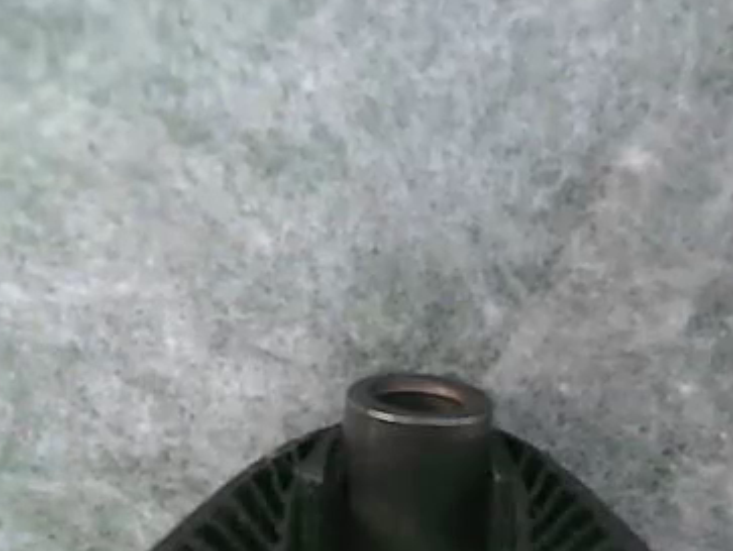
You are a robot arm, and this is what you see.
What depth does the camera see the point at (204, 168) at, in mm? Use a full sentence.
From the viewpoint of this photo, the point at (204, 168) is 118 mm away.
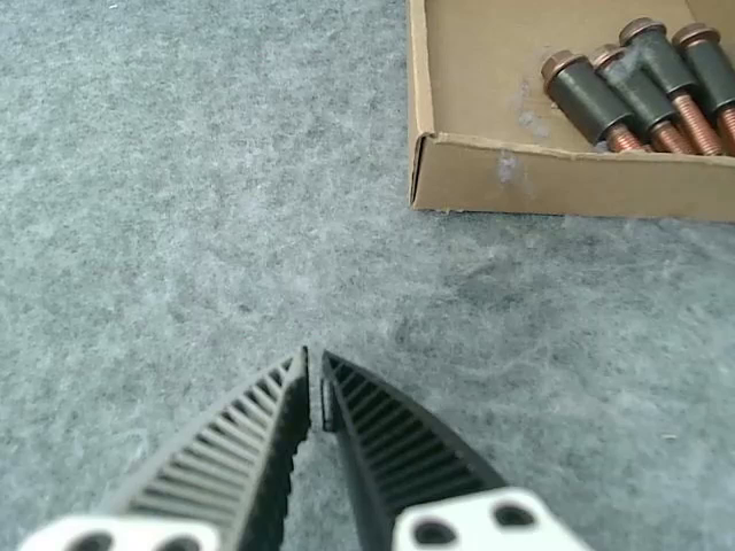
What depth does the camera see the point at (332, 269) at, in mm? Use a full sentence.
From the viewpoint of this photo, the point at (332, 269) is 187 mm away.
